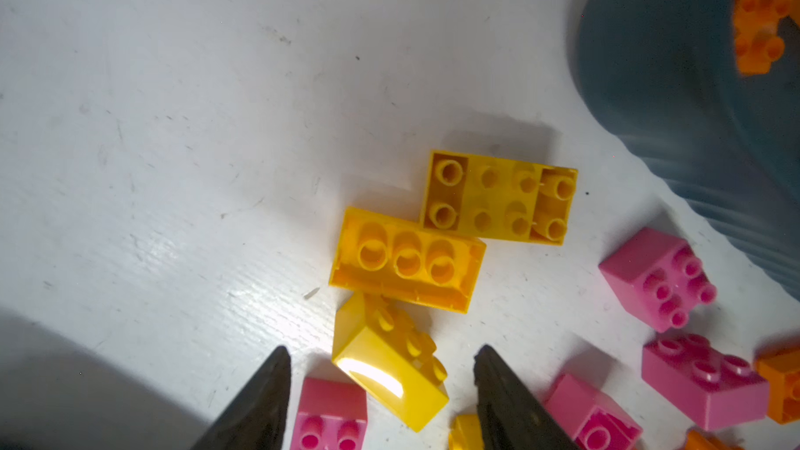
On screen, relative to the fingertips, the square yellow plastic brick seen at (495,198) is higher.
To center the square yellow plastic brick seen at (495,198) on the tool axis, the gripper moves 48 mm right and 31 mm up.
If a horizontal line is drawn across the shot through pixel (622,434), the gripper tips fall above it.
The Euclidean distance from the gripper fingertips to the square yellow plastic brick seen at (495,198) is 73 mm.
